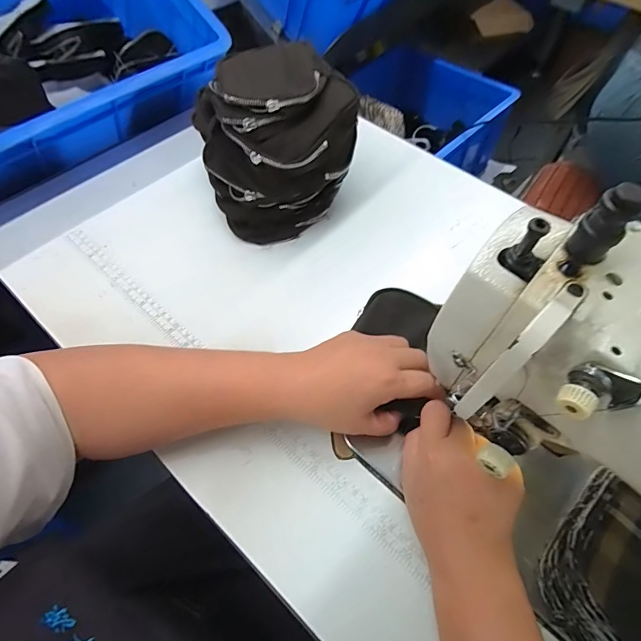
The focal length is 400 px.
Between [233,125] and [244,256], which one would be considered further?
[244,256]

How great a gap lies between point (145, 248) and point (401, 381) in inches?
13.44

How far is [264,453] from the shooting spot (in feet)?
1.194

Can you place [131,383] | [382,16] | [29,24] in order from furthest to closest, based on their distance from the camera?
[382,16]
[29,24]
[131,383]

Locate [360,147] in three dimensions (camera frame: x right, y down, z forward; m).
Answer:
(0.058, -0.248, 0.578)

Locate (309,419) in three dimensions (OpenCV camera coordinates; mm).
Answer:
(-9, 83, 337)

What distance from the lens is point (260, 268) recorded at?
48.3cm

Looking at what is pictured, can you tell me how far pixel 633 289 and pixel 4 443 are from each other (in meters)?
0.373

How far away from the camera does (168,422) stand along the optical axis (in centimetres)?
32.9

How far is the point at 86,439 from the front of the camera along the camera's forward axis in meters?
0.326

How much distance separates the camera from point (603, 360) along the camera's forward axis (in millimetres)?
179

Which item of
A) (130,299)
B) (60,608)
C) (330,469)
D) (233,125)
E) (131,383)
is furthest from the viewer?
(130,299)

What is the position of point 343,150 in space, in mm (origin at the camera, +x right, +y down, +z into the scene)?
(26, -192, 455)

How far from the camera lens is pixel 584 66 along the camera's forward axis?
4.126 feet

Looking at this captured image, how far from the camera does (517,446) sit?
0.250 metres

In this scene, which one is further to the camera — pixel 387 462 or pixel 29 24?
pixel 29 24

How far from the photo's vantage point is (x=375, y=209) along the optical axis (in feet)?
1.736

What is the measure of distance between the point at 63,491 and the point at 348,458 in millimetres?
230

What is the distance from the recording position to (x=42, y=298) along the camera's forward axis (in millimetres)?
444

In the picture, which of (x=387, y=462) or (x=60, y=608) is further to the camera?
(x=387, y=462)

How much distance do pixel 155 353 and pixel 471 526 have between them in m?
0.279

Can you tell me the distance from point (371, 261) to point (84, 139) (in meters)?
0.414

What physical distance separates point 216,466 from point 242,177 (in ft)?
0.994
